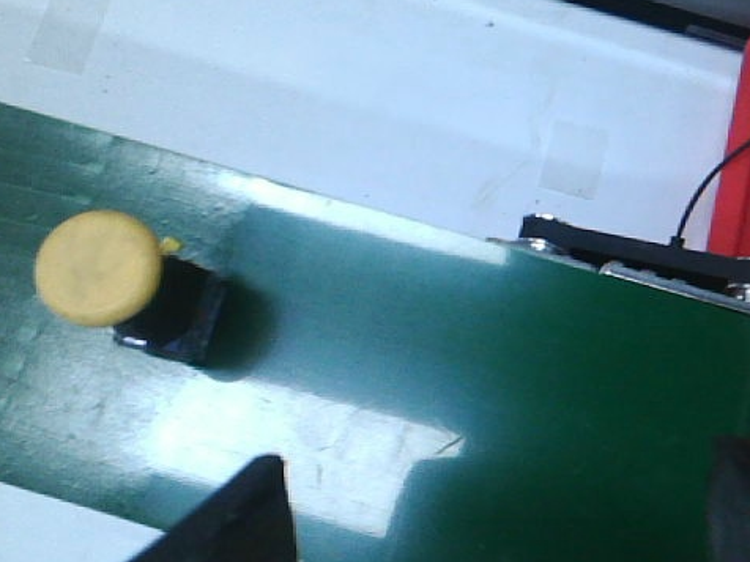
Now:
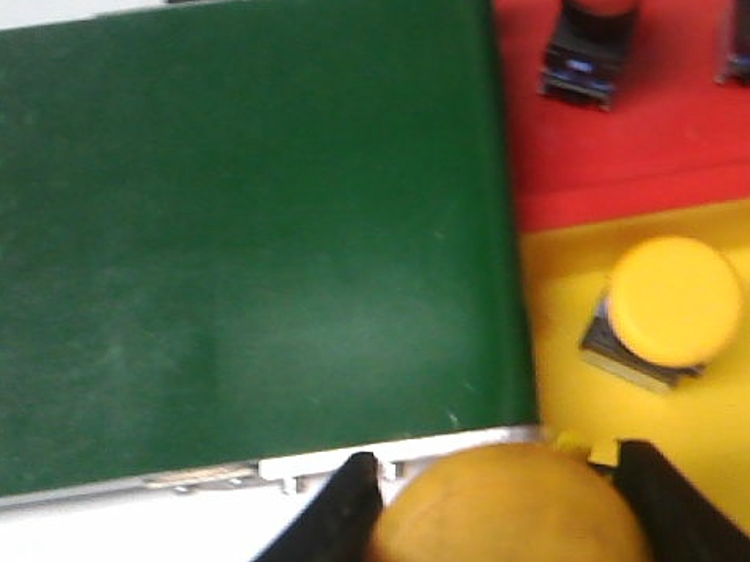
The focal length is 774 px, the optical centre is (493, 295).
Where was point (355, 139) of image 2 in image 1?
[647, 418]
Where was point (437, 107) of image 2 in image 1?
[714, 419]
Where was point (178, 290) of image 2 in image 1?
[488, 481]
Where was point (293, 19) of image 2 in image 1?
[634, 308]
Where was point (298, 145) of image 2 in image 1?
[606, 406]
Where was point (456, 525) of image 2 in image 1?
out of view
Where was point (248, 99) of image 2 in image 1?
[582, 356]
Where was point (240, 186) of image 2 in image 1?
[555, 420]
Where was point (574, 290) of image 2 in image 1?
hidden
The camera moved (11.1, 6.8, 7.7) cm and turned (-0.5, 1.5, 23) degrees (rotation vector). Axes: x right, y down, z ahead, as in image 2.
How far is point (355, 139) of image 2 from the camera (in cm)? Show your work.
In image 1: (647, 418)
Lens distortion: small
With the camera's turn undone = (647, 418) rotated by (0.5, -1.5, -23) degrees = (661, 345)
Shift in x = 661 − 355 = 306 px
Pixels from centre = 661 − 493 = 168 px
Depth = (focal length × move right − pixels from centre × move ahead) / shift = (774 × 11.1 − 168 × 7.7) / 306 = (8591.4 − 1293.6) / 306 = 7297.8 / 306 = 23.8 cm
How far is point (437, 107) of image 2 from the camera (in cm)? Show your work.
In image 1: (714, 419)
Lens distortion: small
With the camera's turn undone = (714, 419) rotated by (0.5, -1.5, -23) degrees = (722, 320)
Shift in x = 722 − 437 = 285 px
Pixels from centre = 722 − 493 = 229 px
Depth = (focal length × move right − pixels from centre × move ahead) / shift = (774 × 11.1 − 229 × 7.7) / 285 = (8591.4 − 1763.3) / 285 = 6828.1 / 285 = 24.0 cm
